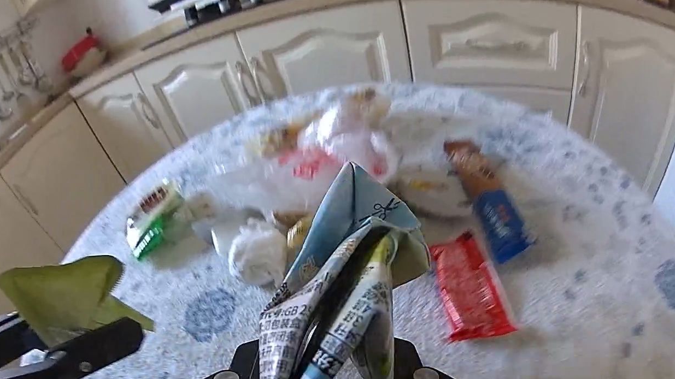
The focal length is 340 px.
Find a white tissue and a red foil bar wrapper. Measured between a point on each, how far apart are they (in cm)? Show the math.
White tissue: pixel (257, 254), depth ≈ 19.0 cm
Red foil bar wrapper: pixel (473, 296), depth ≈ 15.9 cm
Difference in the image plane ≈ 11.6 cm
Depth difference = 19.0 − 15.9 = 3.1 cm
Straight-line distance = √(difference in the image plane² + depth difference²) = √(11.6² + 3.1²) = 12.0 cm
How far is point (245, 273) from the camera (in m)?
0.190
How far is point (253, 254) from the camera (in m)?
0.190
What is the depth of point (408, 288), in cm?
18.1
